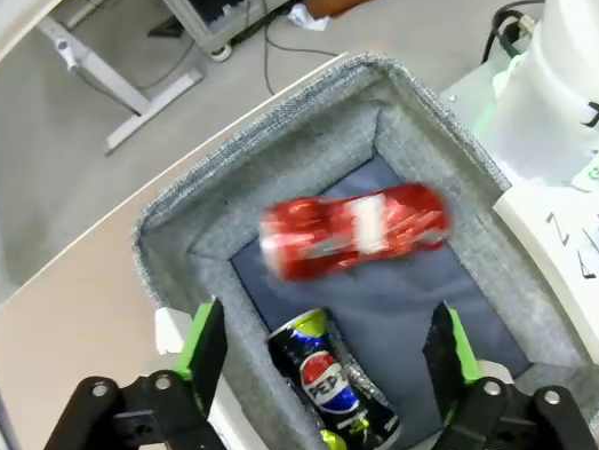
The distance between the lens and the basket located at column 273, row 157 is thirty-one centimetres.
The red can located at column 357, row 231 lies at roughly twenty-seven centimetres from the camera.
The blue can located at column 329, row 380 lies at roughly twenty-seven centimetres from the camera.
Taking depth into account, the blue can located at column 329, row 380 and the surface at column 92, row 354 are twenty-six centimetres apart.
